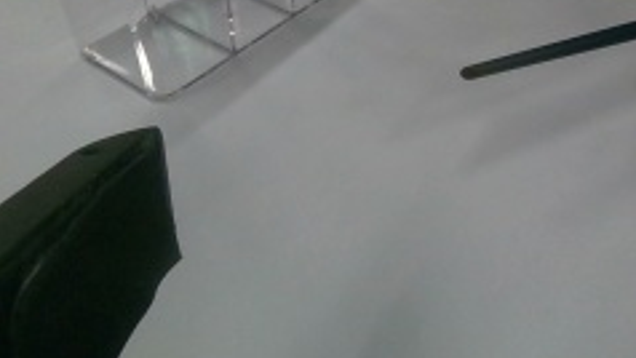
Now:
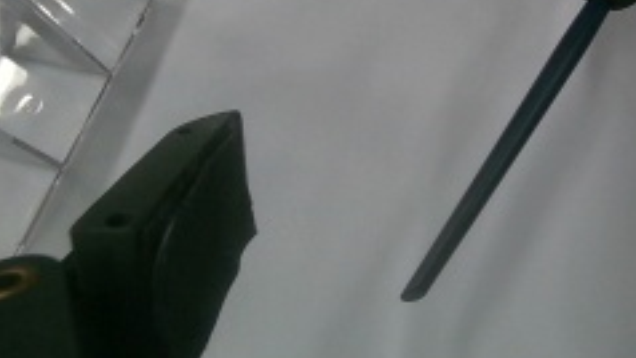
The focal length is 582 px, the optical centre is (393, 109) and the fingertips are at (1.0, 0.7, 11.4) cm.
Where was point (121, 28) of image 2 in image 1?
out of view
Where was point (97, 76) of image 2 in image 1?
[282, 13]
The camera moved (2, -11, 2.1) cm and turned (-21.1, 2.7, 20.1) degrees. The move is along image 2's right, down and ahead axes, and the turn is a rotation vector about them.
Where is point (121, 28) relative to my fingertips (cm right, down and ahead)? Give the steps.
Same point in image 1: out of view, so can't triangulate
Depth ≈ 23.6 cm
Right of the camera = (x − centre x) × depth / focal length = (121 − 393) × 23.6 / 582 = -11.0 cm
Down from the camera = (y − centre y) × depth / focal length = (28 − 109) × 23.6 / 582 = -3.3 cm
Offset = (right, down, depth) − fingertips = (-11.0, -3.3, 23.6) − (1.0, 0.7, 11.4) = (-12.0, -4.0, 12.2) cm
Between the fingers? no
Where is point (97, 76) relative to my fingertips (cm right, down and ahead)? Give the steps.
Same point in image 1: (282, 13)
Lens distortion: small
Without the rotation = (282, 13) rotated by (21.1, -2.7, -20.1) degrees = (166, -172)
Parallax in y = -172 − 76 = -248 px
Pixels from centre = -172 − 109 = -281 px
Depth = (focal length × move down − pixels from centre × move ahead) / parallax = (582 × (-11) − (-281) × 2.1) / (-248) = (-6402 − (-590.1)) / (-248) = -5811.9 / (-248) = 23.4 cm
Right of the camera = (x − centre x) × depth / focal length = (97 − 393) × 23.4 / 582 = -11.9 cm
Down from the camera = (y − centre y) × depth / focal length = (76 − 109) × 23.4 / 582 = -1.3 cm
Offset = (right, down, depth) − fingertips = (-11.9, -1.3, 23.4) − (1.0, 0.7, 11.4) = (-12.9, -2.0, 12.0) cm
Between the fingers? no
